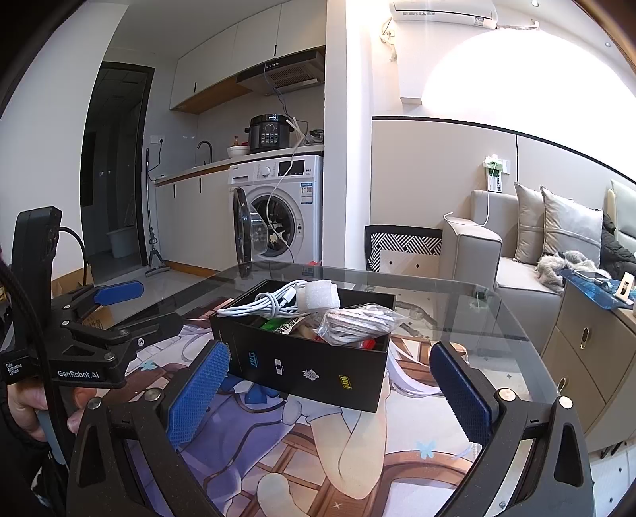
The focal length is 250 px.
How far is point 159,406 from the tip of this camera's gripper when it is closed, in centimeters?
9.2

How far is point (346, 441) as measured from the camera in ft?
0.56

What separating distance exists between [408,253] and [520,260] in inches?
30.47

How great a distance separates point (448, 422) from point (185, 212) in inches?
83.31

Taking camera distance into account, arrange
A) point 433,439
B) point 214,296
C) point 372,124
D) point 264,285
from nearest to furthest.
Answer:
point 433,439 < point 264,285 < point 214,296 < point 372,124

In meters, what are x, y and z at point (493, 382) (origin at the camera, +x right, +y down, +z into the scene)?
(0.192, 0.125, 0.219)

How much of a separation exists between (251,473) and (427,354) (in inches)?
9.58

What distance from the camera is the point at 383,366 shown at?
182mm

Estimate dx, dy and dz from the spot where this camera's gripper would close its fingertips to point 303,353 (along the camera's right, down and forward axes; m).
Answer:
(-0.024, 0.029, 0.070)

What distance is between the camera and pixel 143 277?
178.3 cm

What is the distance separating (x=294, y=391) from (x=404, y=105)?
1806mm

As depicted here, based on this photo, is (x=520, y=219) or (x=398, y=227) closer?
(x=520, y=219)

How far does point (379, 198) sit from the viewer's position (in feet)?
5.25

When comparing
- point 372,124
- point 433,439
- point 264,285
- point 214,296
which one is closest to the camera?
point 433,439

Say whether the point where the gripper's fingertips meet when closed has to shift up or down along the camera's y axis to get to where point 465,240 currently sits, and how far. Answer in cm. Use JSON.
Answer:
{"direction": "up", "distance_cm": 16.3}

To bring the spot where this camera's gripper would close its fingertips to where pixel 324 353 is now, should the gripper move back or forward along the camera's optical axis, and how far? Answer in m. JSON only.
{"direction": "forward", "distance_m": 0.063}

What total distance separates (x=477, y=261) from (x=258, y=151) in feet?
4.32

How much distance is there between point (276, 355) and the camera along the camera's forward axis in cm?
21.0

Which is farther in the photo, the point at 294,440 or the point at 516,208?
the point at 516,208

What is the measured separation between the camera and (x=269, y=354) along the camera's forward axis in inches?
8.38

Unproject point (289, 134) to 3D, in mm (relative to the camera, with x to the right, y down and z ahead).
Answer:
(-261, -923, 1387)

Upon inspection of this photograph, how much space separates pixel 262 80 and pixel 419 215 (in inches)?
61.28

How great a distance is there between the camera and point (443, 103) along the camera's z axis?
123.3 cm

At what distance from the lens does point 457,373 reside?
0.263 ft

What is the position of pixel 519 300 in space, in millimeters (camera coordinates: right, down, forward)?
(742, 95, 742)

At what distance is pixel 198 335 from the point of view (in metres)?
0.32
